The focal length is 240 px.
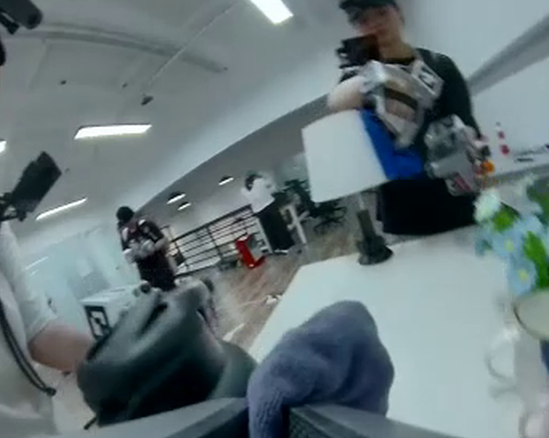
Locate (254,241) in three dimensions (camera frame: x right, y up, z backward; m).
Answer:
(-0.347, -0.382, -4.199)

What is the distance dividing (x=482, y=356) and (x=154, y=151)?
5.68 m

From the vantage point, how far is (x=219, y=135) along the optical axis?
453.5cm

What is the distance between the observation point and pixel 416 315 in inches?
14.15

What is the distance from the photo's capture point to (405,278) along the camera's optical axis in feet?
1.60

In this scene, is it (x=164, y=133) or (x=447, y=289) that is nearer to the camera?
(x=447, y=289)

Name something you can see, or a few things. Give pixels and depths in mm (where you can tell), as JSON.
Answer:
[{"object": "cloth", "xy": [310, 363], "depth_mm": 90}, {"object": "kettle", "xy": [145, 352]}]

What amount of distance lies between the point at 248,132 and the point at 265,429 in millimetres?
4630

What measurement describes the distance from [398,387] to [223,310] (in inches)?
108.50

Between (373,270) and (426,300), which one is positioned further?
(373,270)

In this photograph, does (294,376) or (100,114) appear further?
(100,114)

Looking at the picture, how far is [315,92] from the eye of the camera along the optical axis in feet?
12.65

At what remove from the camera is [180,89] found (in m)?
4.13

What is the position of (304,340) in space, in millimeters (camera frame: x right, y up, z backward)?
(14, -54, -99)

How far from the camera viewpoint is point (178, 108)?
4.54 m

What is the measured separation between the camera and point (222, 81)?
4222 mm

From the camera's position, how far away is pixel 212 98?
4355mm

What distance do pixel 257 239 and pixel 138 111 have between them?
10.717 ft
